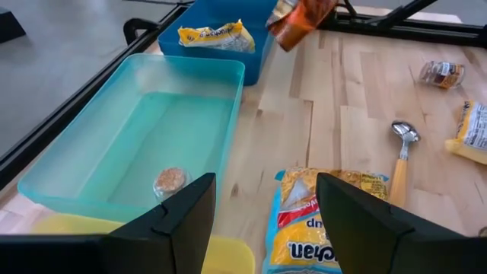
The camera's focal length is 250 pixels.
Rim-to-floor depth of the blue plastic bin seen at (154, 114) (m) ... 0.065
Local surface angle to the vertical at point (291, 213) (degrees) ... 48
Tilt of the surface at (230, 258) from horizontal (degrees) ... 83
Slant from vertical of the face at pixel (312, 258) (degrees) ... 43
